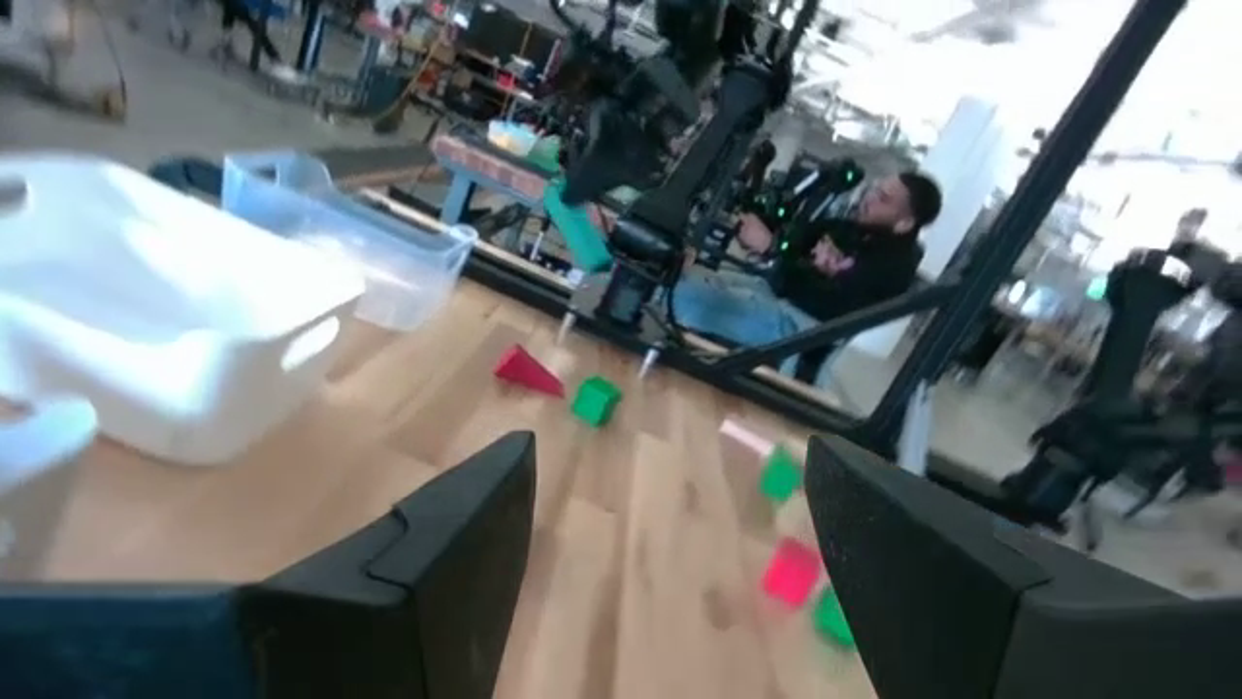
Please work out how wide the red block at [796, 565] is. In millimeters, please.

roughly 32 mm

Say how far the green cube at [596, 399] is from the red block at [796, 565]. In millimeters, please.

About 216 mm.

